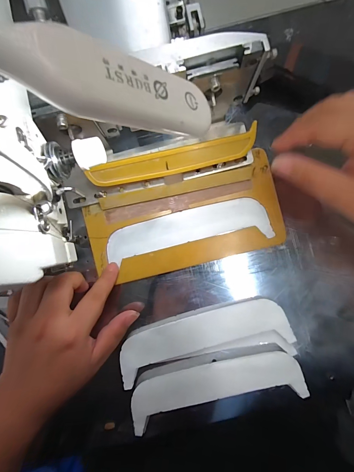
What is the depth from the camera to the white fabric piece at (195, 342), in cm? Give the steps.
Edge pixels: (119, 360), (290, 324)
True size across the view: about 19.8 cm
Size in pixels = sqrt((290 - 119)^2 + (360 - 324)^2) = 175 px
Focal length: about 260 px
Distance from the camera = focal length * true size / size in pixels = 260 * 19.8 / 175 = 29.4 cm
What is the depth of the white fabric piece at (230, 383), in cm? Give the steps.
Edge pixels: (130, 405), (300, 366)
True size across the view: about 19.4 cm
Size in pixels = sqrt((300 - 130)^2 + (405 - 366)^2) = 174 px
Distance from the camera = focal length * true size / size in pixels = 260 * 19.4 / 174 = 29.0 cm
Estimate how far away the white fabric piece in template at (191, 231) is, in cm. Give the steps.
Edge pixels: (106, 245), (267, 215)
True size across the view: about 19.4 cm
Size in pixels = sqrt((267 - 106)^2 + (245 - 215)^2) = 164 px
Distance from the camera = focal length * true size / size in pixels = 260 * 19.4 / 164 = 30.8 cm
